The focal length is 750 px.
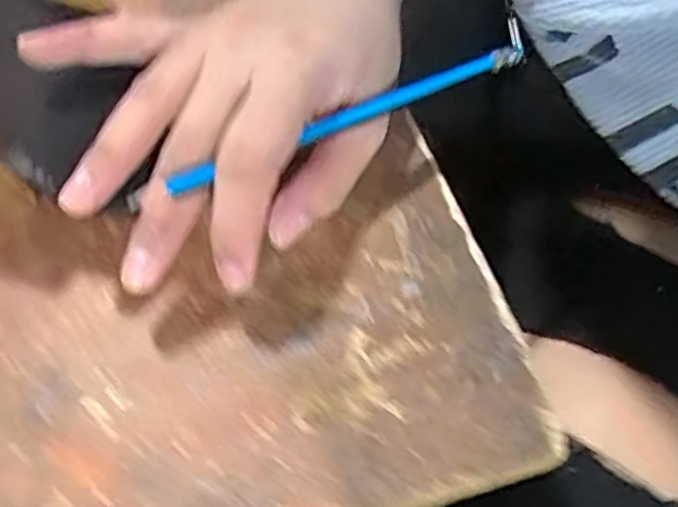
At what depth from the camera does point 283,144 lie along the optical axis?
24.5 centimetres

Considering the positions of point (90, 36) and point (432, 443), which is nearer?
point (432, 443)

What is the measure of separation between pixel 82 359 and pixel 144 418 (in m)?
0.03

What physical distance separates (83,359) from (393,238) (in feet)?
0.40

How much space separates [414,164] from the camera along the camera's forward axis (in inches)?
12.03

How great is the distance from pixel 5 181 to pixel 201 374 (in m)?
0.10

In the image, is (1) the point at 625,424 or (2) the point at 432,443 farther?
(1) the point at 625,424

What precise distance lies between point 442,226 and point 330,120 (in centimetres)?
6.2

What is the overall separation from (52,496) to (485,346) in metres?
0.15

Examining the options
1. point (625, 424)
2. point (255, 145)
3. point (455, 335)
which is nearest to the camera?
point (255, 145)

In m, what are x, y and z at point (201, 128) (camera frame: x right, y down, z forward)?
(-0.046, -0.042, 0.254)

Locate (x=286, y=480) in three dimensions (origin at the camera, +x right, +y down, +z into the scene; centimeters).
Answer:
(-1.7, 7.3, 24.2)

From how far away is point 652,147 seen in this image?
0.27 meters

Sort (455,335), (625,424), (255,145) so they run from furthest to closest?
(625,424) → (455,335) → (255,145)

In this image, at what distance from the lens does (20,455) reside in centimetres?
24.8

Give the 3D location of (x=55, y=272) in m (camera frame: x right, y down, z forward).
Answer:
(-0.105, 0.007, 0.282)

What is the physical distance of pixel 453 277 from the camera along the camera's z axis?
280mm

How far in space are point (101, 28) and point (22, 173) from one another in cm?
6.0

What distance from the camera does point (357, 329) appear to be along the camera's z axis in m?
0.27

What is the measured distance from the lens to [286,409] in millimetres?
254

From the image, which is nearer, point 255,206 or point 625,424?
point 255,206

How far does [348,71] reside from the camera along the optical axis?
0.27m

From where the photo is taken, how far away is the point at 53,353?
0.27 metres
